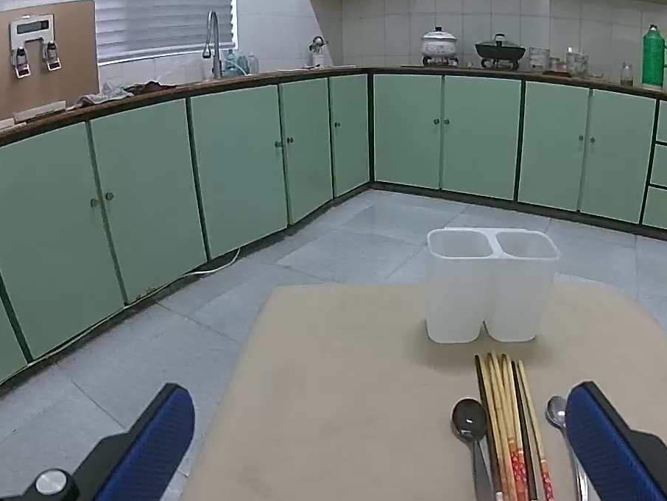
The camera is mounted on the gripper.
How broad is the white two-compartment holder at (489, 275)?
A. 8.7 centimetres
B. 14.1 centimetres
B
Which one is more distant from the lens: the steel spoon at (555, 411) or the white two-compartment holder at (489, 275)?
A. the steel spoon
B. the white two-compartment holder
B
The white two-compartment holder at (489, 275) from the black spoon at (470, 421), distance?
A. 35.1 centimetres
B. 16.1 centimetres
C. 167.2 centimetres
D. 76.6 centimetres
B
